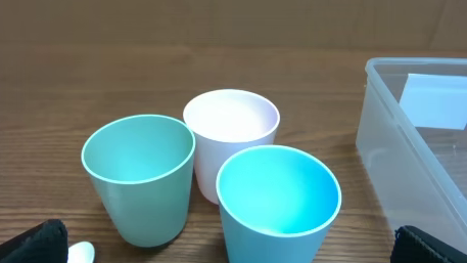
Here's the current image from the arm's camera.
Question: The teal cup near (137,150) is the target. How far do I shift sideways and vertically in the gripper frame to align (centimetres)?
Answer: Shift 7.9 cm left and 7.2 cm down.

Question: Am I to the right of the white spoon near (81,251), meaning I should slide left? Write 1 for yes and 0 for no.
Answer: 1

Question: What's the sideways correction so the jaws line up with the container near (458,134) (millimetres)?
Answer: Approximately 251 mm right.

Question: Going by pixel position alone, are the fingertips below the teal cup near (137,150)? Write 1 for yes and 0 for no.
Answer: 1.

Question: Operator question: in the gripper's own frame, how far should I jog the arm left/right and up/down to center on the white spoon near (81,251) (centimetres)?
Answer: It's 11.4 cm left and 12.7 cm down.

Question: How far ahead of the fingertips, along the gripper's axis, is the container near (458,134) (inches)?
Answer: Around 9.9 in to go.

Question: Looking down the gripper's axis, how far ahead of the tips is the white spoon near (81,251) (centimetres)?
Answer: 11.0 cm forward.

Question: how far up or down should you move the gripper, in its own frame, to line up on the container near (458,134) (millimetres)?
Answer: Go 103 mm down.

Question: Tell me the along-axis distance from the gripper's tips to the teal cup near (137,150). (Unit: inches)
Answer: Roughly 6.5 in.

